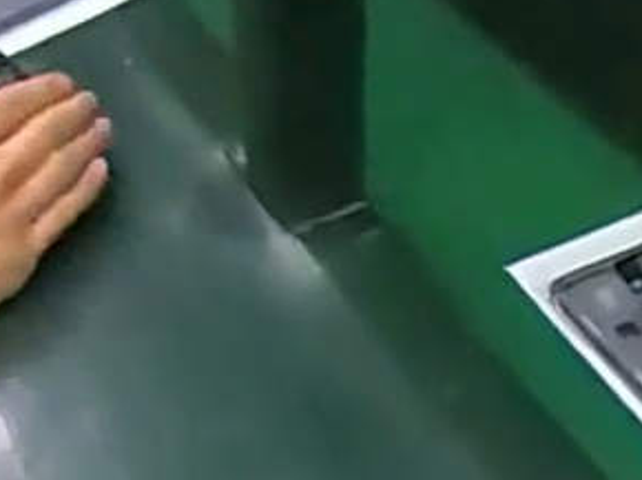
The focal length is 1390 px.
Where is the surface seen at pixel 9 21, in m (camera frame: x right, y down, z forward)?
(-0.182, -0.129, 0.812)

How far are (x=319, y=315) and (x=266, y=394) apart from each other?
48 mm

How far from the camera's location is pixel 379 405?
1.929ft

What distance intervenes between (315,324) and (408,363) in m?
0.050

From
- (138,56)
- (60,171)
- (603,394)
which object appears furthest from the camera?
(138,56)

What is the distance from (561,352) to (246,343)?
138mm

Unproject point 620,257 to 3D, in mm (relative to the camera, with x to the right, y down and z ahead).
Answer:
(135, 8, 637)

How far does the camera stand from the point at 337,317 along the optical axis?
0.622 metres

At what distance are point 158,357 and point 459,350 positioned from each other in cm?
13.4

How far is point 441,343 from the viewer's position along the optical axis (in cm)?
60.0

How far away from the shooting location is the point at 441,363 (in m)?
0.595

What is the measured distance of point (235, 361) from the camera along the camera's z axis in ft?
2.021

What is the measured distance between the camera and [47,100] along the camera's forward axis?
667 mm

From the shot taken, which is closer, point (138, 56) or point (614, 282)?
point (614, 282)

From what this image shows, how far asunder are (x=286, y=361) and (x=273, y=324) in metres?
0.024

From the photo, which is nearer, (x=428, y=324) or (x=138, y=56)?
(x=428, y=324)

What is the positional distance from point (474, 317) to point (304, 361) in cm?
7.7

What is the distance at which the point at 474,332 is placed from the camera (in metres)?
0.603

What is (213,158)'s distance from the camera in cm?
69.8

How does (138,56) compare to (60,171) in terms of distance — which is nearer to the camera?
(60,171)

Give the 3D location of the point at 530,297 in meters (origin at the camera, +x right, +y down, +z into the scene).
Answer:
(0.092, 0.026, 0.619)

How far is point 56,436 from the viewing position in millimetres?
590

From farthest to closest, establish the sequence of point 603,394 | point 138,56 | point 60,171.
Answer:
point 138,56 → point 60,171 → point 603,394
